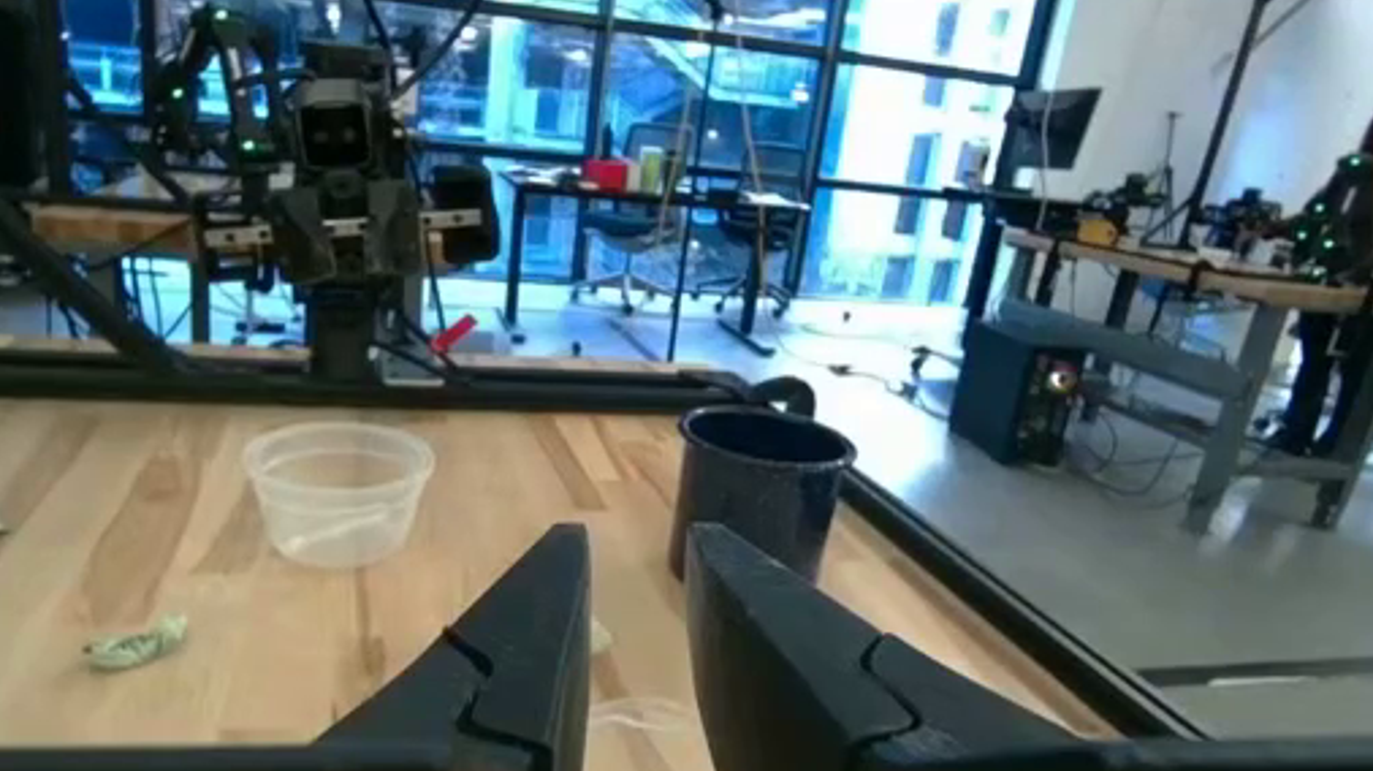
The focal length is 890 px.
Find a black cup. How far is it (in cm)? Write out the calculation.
Position in the image: (774, 509)
Endpoints: (683, 488), (834, 504)
Span in pixels = sqrt((834 - 683)^2 + (504 - 488)^2) = 152 px
Real span: about 8.2 cm
Depth = focal length * real span / span in pixels = 890 * 8.2 / 152 = 48.0 cm
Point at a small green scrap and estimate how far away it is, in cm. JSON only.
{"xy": [128, 652], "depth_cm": 39.3}
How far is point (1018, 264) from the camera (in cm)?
377.9
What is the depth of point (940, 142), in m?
4.635
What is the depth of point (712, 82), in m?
4.325
